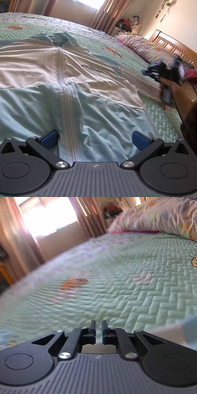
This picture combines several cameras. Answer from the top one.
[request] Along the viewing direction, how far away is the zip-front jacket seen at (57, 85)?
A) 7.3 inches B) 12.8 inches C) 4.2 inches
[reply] A
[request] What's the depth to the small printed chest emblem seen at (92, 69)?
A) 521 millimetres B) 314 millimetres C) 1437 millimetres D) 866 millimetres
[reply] B
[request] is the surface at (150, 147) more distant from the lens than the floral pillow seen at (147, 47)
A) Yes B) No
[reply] B
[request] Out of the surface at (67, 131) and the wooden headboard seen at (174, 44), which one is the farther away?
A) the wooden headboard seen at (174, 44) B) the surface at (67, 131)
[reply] A
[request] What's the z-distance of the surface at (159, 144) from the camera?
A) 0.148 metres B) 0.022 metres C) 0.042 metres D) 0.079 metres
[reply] D
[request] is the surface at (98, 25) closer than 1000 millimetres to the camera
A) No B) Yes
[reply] A
